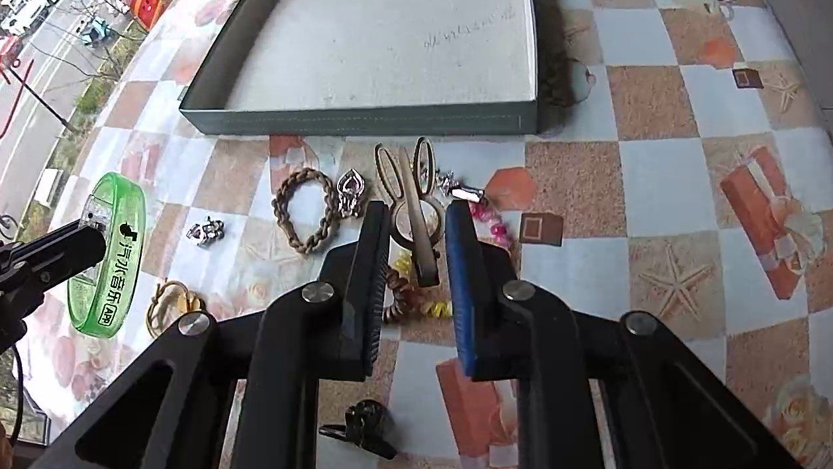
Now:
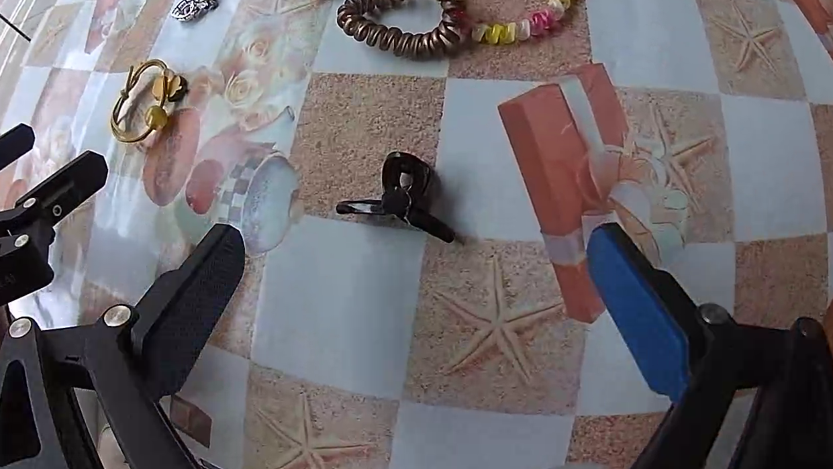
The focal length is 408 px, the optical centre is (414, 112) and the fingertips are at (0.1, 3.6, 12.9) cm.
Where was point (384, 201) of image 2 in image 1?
[347, 434]
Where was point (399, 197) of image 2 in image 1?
[357, 434]
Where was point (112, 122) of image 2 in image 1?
[148, 320]
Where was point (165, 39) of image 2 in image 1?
[182, 256]
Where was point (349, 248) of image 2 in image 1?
[326, 452]
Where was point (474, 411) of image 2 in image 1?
out of view
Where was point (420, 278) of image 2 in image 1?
out of view
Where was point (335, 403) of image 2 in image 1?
out of view
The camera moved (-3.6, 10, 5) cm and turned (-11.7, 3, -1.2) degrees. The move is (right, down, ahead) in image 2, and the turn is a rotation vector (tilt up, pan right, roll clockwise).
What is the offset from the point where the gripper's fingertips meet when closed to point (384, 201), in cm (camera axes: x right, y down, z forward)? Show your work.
In image 1: (347, 434)
Lens distortion: too large to triangulate
Depth ≈ 14.0 cm
Right of the camera = (x - centre x) * depth / focal length = (384 - 414) * 14.0 / 408 = -1.0 cm
Down from the camera = (y - centre y) * depth / focal length = (201 - 112) * 14.0 / 408 = 3.1 cm
From the fingertips = (right, down, depth) - fingertips = (-1.0, 3.1, 14.0) - (0.1, 3.6, 12.9) = (-1.1, -0.5, 1.1) cm
Between the fingers? maybe
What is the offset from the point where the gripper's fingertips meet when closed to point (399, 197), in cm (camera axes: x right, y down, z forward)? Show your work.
In image 1: (357, 434)
Lens distortion: too large to triangulate
Depth ≈ 14.0 cm
Right of the camera = (x - centre x) * depth / focal length = (399 - 414) * 14.0 / 408 = -0.5 cm
Down from the camera = (y - centre y) * depth / focal length = (197 - 112) * 14.0 / 408 = 2.9 cm
From the fingertips = (right, down, depth) - fingertips = (-0.5, 2.9, 14.0) - (0.1, 3.6, 12.9) = (-0.6, -0.7, 1.1) cm
Between the fingers? maybe
